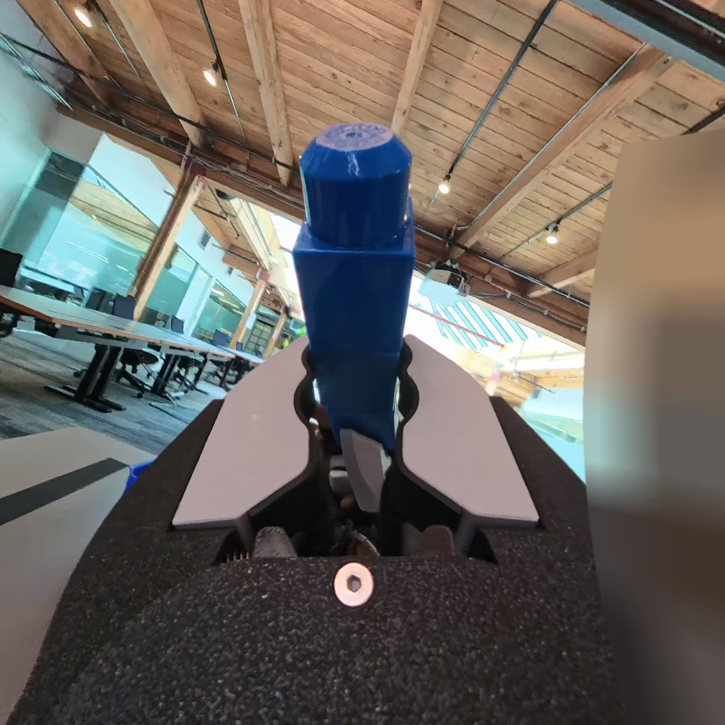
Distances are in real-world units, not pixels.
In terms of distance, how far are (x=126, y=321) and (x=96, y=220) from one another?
8.432 feet

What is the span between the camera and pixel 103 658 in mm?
42

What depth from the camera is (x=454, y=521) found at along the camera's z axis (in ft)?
0.212

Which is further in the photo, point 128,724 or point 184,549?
point 184,549

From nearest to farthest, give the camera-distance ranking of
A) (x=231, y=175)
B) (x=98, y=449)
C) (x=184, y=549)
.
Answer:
(x=184, y=549) → (x=98, y=449) → (x=231, y=175)

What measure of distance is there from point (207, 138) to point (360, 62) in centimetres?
269.5

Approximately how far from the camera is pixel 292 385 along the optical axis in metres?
0.098

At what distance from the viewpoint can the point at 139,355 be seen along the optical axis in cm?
331.9

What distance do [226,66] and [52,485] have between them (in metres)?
4.141

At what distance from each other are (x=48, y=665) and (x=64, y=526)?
0.576 metres

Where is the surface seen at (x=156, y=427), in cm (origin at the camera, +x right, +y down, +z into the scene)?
(-191.9, 61.4, 295.8)

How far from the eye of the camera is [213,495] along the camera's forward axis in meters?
0.067

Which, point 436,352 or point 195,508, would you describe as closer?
point 195,508

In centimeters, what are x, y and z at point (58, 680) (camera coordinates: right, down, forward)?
(-4.2, 4.4, 4.3)

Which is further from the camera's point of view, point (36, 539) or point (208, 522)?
point (36, 539)

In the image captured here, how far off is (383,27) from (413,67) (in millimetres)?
435

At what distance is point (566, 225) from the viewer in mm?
3430

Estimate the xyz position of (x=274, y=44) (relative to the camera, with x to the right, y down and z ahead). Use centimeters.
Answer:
(-74.1, -266.8, 267.3)

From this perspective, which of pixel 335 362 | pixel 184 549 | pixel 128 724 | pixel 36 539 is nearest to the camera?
pixel 128 724

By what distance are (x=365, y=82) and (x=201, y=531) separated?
3.592 metres

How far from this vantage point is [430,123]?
9.412ft

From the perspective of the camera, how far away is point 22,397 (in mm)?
2418

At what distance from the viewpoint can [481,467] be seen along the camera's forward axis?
73mm
